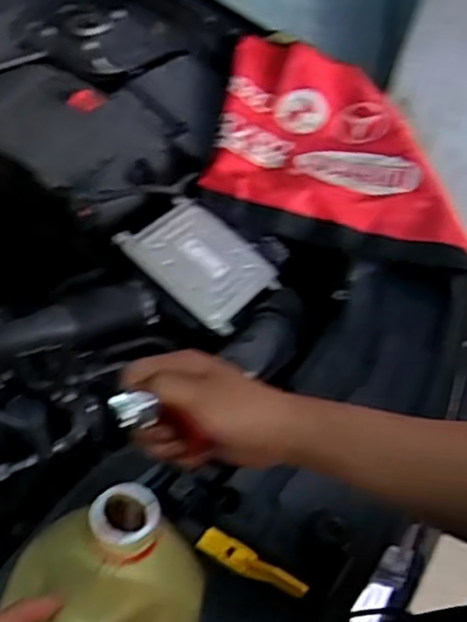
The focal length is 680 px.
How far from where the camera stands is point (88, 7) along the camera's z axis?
1283 millimetres

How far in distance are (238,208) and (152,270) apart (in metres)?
0.197

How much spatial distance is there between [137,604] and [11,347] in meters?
0.494

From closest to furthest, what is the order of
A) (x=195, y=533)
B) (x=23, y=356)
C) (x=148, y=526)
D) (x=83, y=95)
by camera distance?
(x=148, y=526) < (x=195, y=533) < (x=23, y=356) < (x=83, y=95)

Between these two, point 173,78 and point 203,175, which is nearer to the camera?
point 203,175

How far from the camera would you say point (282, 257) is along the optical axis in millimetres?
1094

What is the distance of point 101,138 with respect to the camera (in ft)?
3.489

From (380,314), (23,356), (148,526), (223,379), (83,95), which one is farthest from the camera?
(83,95)

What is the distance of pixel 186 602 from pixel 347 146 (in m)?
0.914

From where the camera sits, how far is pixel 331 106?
1193 mm

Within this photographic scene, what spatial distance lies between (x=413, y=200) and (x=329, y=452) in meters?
0.678

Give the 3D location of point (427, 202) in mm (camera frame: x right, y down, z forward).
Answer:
(293, -162, 1075)

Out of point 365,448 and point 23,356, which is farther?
point 23,356

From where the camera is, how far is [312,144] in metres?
1.169

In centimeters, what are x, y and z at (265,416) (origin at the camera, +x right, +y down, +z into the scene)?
(2.2, 7.4, 47.0)

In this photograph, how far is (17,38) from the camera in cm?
120.5

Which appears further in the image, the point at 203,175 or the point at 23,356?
the point at 203,175

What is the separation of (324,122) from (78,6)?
497 mm

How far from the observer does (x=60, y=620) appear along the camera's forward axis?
0.357 m

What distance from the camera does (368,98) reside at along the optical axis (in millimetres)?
1181

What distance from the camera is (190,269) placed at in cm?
98.5

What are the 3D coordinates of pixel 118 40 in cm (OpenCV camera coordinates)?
(-20.5, -47.6, 125.9)

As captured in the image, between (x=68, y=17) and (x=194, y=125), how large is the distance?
32.7cm
